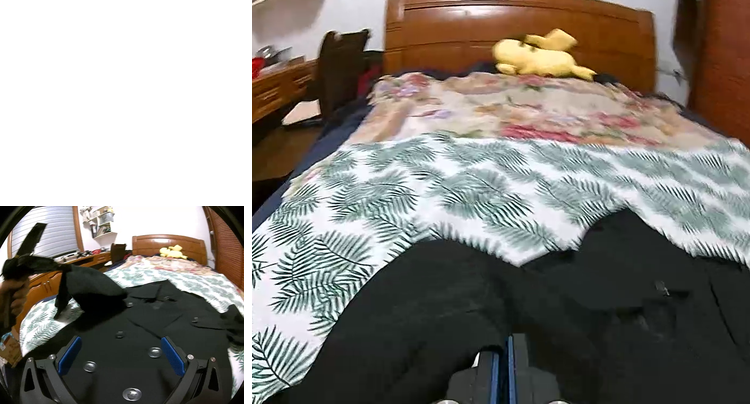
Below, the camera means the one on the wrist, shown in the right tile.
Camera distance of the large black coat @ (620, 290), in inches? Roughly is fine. 13 in
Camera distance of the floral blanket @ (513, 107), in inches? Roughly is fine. 43 in
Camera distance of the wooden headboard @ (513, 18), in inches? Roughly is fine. 56 in
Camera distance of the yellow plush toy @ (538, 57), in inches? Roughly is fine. 53 in
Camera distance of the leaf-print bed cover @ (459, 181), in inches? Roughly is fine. 22 in
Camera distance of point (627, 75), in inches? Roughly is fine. 61 in
